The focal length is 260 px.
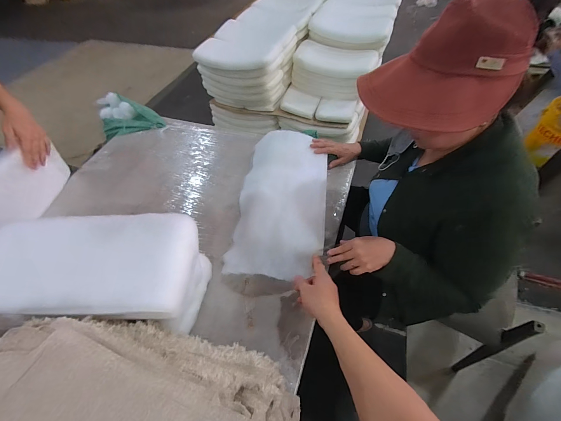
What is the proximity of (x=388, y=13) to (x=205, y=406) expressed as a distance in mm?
1886

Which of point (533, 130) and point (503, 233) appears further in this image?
point (533, 130)

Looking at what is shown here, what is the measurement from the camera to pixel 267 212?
71.8 centimetres

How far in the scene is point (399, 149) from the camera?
0.737m

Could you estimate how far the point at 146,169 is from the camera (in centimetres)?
100.3

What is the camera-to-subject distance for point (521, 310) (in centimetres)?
122.5

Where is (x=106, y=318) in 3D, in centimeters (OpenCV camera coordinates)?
(-32.7, 20.3, 49.4)

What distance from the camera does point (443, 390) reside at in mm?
1150

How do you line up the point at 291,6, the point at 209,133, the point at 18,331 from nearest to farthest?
the point at 18,331
the point at 209,133
the point at 291,6

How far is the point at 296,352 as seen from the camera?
0.588 metres

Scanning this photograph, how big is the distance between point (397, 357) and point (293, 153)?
1060mm

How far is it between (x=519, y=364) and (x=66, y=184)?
1.985 m

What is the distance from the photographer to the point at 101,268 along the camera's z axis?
0.534 m

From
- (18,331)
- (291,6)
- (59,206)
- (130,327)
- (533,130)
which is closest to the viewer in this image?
(18,331)

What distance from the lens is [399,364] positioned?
120.9 cm

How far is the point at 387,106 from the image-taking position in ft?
1.664

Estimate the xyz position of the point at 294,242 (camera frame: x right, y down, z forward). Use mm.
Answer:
(35, 81, 654)

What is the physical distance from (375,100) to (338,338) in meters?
0.459

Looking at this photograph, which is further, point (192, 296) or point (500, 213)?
point (192, 296)

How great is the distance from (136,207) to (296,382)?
0.723 metres

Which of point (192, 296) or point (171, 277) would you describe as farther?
point (192, 296)

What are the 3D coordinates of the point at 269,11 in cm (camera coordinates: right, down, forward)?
(-6.5, -120.8, 158.8)

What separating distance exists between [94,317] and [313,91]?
5.010 ft
